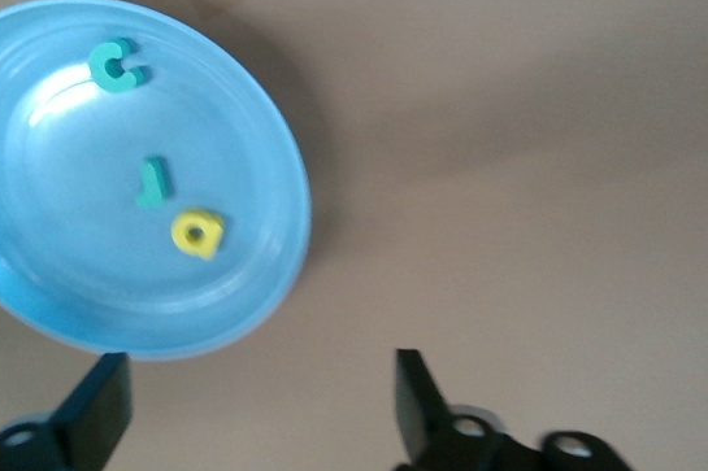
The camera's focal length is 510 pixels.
gap between jaw tips and the blue plate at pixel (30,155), in cm? Roughly is fine. Don't use digits.
Eighteen centimetres.
